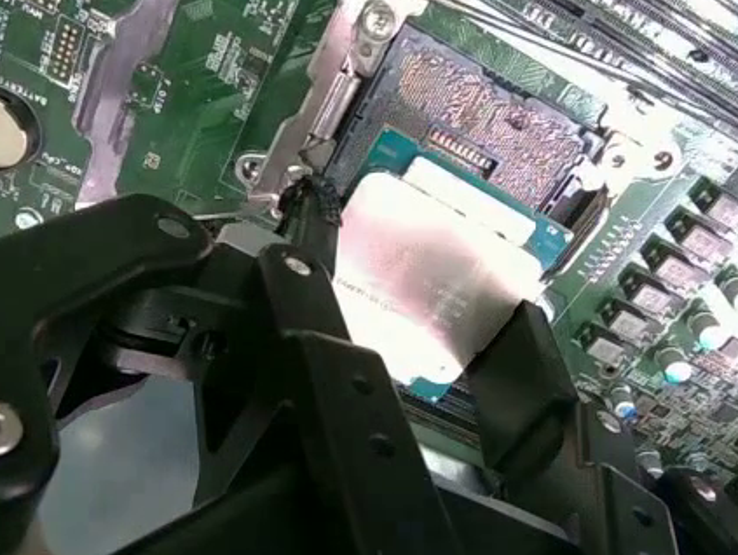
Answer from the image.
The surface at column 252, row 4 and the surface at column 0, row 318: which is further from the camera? surface at column 252, row 4
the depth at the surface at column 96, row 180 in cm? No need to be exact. 20
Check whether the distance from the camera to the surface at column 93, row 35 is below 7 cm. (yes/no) no
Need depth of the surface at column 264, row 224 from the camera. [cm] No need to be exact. 20
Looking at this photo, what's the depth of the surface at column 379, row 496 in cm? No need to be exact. 7
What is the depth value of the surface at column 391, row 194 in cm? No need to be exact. 14
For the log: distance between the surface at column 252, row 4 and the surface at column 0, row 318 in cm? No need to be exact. 12
